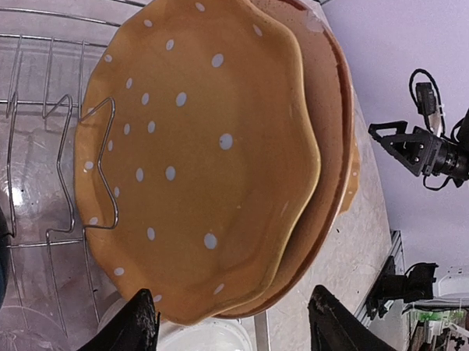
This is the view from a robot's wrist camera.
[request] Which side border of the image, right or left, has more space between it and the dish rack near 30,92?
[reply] Right
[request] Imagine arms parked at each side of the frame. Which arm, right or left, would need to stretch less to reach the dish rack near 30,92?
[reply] Left
